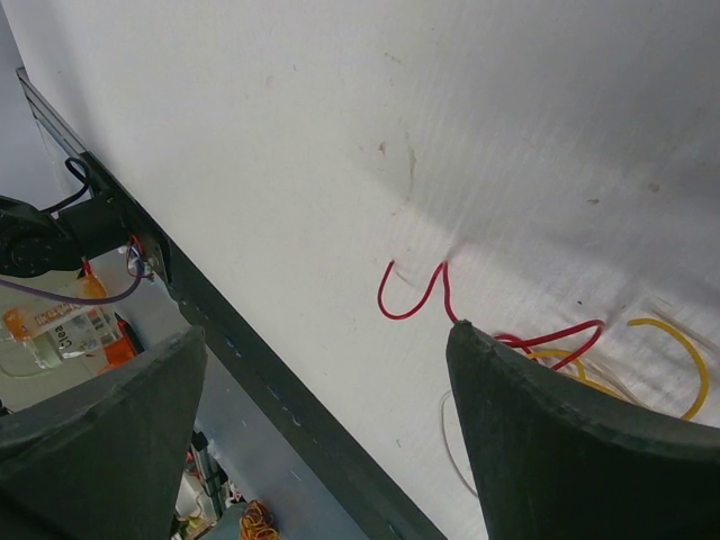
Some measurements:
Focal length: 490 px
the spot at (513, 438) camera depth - 3.9 in
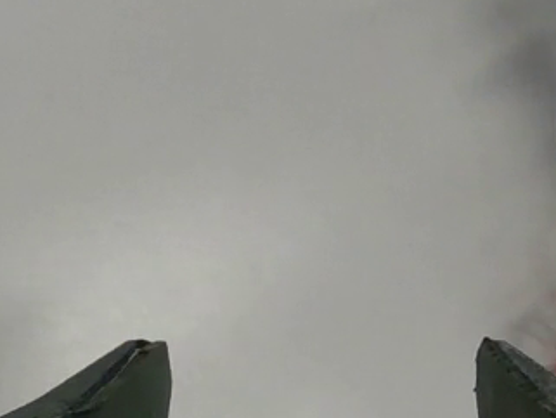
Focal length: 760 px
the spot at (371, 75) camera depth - 16.6 in
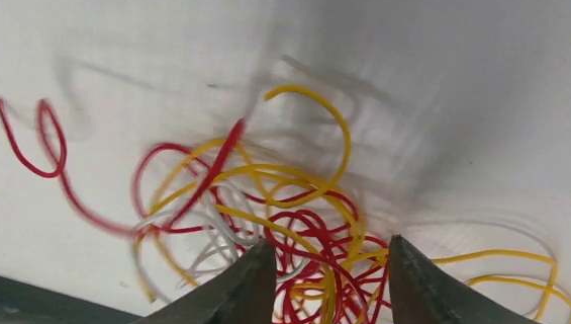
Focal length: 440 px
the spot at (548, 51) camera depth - 3.9 in
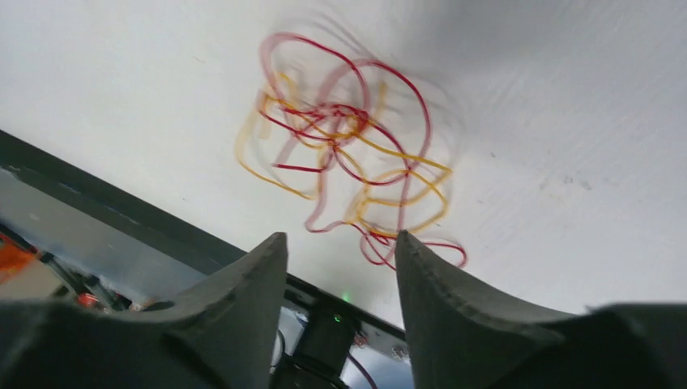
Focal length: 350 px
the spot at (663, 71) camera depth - 5.2 in
